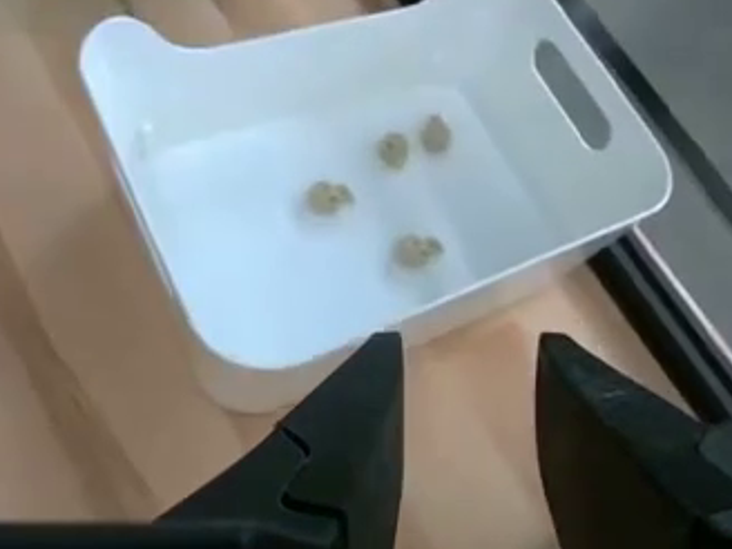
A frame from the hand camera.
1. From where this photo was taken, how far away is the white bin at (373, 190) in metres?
Roughly 0.33 meters from the viewpoint.
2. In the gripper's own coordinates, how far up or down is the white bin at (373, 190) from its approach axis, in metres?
Go 0.04 meters down.
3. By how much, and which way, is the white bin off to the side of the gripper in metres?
Looks like 0.03 meters left.
